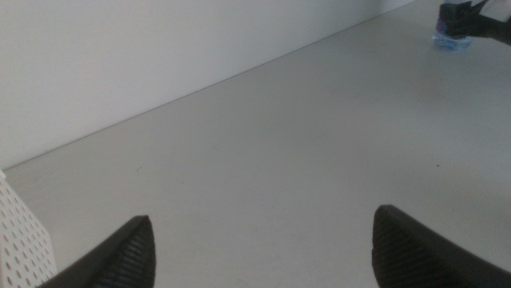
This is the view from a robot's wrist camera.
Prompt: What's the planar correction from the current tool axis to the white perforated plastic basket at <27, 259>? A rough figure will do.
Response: Left by 24 centimetres, down by 17 centimetres.

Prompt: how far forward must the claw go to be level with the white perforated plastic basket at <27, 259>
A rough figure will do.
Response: Approx. 20 centimetres.

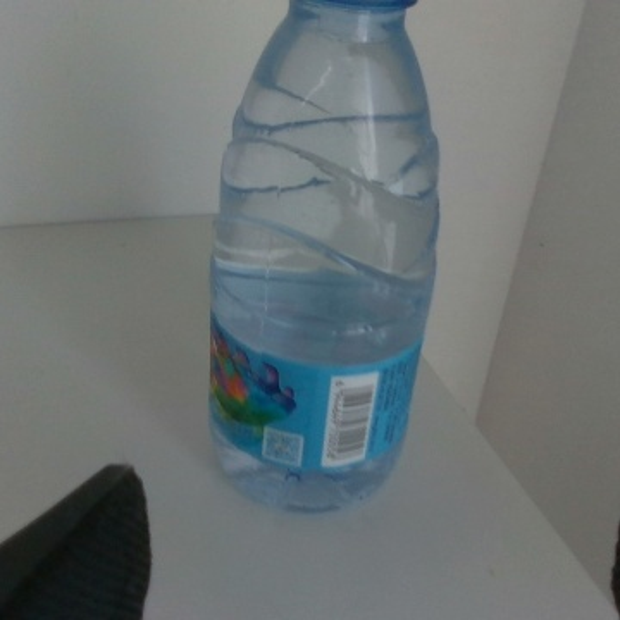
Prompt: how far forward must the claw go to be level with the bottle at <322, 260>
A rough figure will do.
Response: Approx. 9 centimetres.

